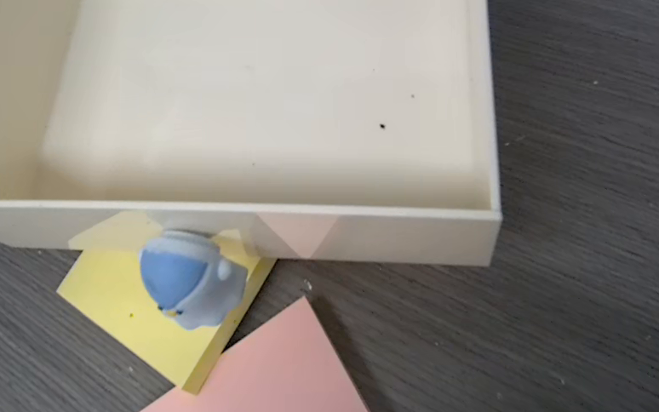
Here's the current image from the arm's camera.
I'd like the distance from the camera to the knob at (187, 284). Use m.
The camera sees the knob at (187, 284) at a depth of 0.160 meters.
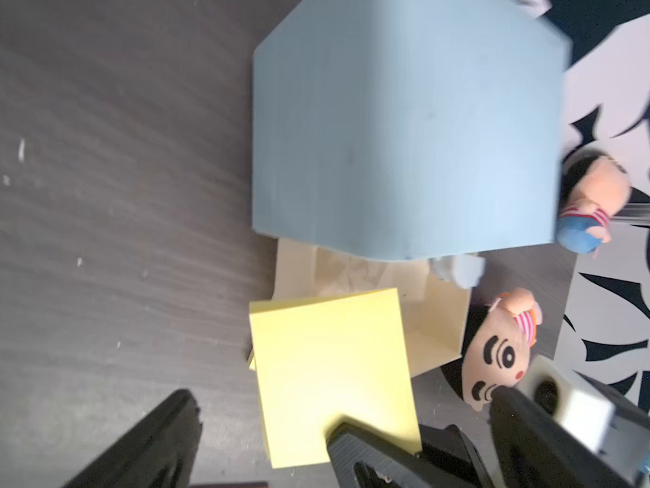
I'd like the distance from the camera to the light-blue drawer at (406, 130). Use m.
The camera sees the light-blue drawer at (406, 130) at a depth of 0.125 meters.
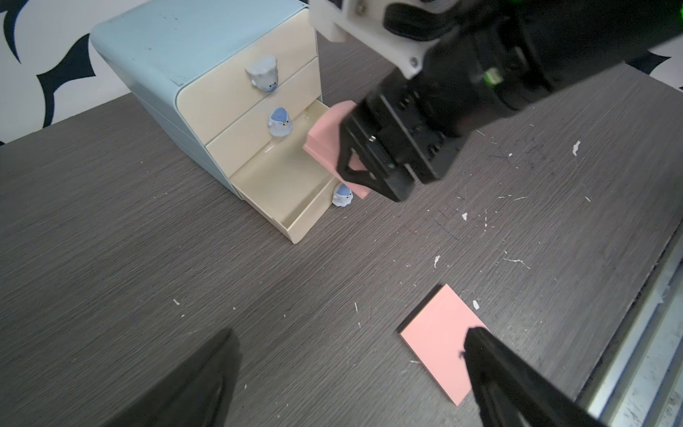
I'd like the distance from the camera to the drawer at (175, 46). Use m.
The camera sees the drawer at (175, 46) at a depth of 0.209 meters.
